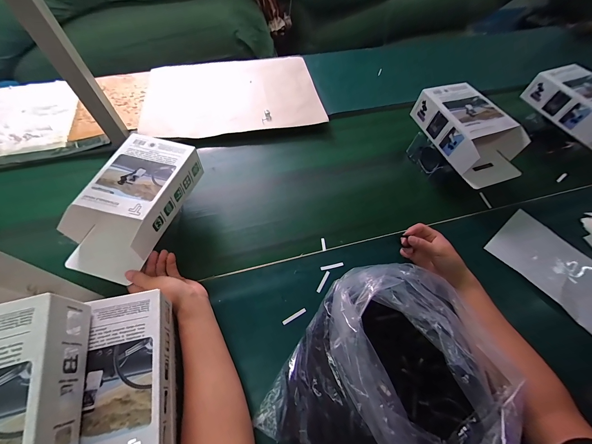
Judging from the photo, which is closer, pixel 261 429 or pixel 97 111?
pixel 261 429

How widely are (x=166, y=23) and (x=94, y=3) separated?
29.0 centimetres

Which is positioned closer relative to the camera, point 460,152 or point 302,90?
point 460,152

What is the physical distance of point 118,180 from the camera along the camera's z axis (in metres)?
0.434

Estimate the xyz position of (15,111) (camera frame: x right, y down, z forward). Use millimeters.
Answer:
(-760, -300, 688)

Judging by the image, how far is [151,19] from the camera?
1221 millimetres

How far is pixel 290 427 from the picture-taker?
1.135 ft

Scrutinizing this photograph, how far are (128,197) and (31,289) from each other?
172 millimetres

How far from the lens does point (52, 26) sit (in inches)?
17.25

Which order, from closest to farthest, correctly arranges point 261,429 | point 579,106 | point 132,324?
point 132,324
point 261,429
point 579,106

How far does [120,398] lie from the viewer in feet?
0.859

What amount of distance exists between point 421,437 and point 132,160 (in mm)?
575

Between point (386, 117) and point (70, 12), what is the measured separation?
1.466m

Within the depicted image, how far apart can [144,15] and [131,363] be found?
1.572 m

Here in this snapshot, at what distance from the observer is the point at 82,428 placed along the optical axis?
24.6 centimetres

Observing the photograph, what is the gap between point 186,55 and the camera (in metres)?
1.315

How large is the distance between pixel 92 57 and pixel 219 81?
3.146 ft

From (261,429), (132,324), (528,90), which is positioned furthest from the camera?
(528,90)

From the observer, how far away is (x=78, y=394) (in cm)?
25.3

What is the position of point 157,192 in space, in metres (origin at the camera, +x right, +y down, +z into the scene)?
(-0.229, -0.049, 0.419)

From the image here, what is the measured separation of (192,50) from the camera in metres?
1.301

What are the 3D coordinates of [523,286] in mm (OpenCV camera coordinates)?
(451, 128, 503)
